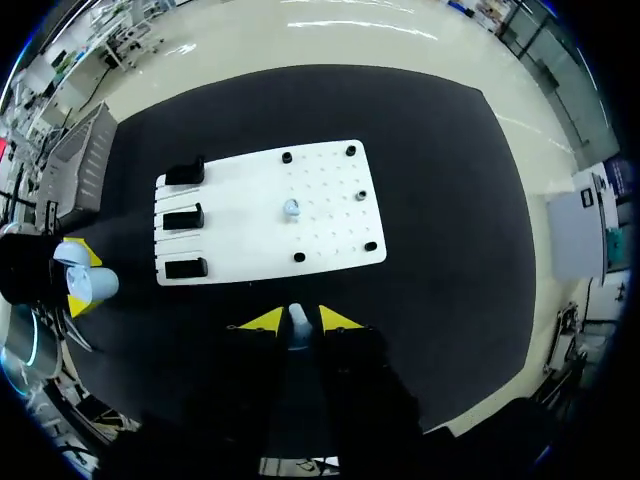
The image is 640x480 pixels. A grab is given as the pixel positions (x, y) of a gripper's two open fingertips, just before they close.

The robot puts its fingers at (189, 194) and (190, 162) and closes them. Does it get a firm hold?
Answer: Yes

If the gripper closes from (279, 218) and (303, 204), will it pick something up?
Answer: Yes

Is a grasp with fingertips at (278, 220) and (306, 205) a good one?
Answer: Yes

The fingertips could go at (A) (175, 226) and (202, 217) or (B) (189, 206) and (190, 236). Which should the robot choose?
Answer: B

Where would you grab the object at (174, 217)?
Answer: [[187, 205], [189, 238]]

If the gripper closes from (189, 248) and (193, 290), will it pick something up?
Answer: Yes

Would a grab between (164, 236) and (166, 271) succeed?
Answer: No

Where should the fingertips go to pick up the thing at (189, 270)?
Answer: [[191, 252], [194, 287]]

